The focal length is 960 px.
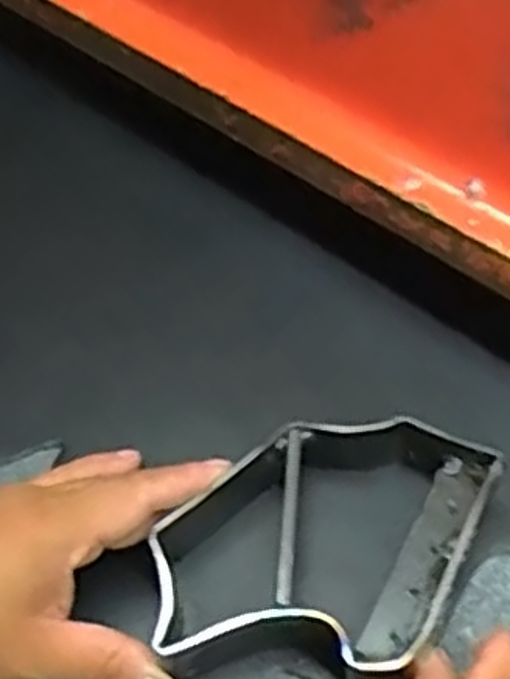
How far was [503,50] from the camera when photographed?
382mm

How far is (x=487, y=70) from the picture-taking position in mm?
391

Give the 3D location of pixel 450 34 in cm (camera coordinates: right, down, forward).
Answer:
(7.7, -12.1, 39.6)

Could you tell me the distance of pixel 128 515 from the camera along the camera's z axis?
363 mm

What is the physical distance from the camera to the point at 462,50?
0.394m

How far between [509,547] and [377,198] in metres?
0.168

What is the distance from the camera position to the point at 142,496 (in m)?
0.368

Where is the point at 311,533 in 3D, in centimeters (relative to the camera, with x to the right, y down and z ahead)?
(2.4, 8.3, 40.7)

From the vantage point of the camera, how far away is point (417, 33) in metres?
0.409

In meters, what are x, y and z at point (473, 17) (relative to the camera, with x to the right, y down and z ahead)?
(0.084, -0.123, 0.383)

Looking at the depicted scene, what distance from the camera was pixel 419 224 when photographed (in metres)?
0.438

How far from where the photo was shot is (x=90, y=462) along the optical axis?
1.371 feet

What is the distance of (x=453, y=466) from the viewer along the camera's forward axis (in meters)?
0.403

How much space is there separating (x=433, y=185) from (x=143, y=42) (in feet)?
0.623

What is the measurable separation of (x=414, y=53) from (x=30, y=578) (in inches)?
10.41
